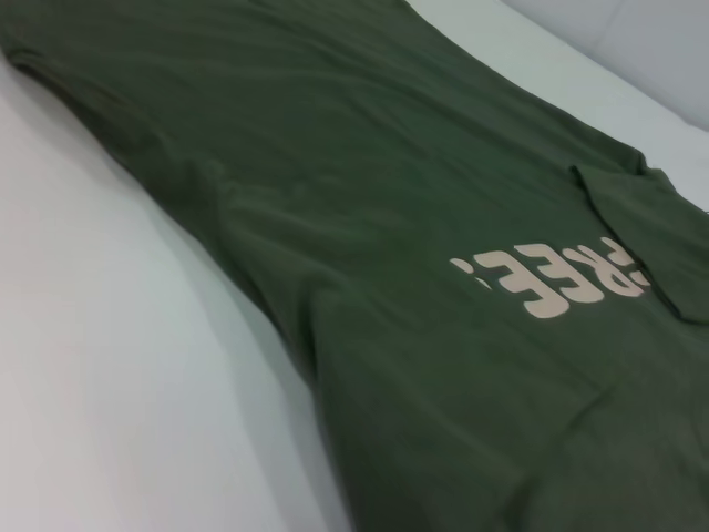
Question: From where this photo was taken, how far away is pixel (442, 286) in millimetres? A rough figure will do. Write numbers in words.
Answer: three hundred thirty-seven millimetres

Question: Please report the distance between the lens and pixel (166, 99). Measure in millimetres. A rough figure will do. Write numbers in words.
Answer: three hundred ninety-seven millimetres

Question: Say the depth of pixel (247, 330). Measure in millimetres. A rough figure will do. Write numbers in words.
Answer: two hundred sixty-nine millimetres

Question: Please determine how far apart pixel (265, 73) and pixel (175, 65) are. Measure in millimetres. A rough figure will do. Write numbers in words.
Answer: sixty-nine millimetres

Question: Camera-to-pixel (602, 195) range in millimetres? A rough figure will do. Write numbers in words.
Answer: five hundred eleven millimetres

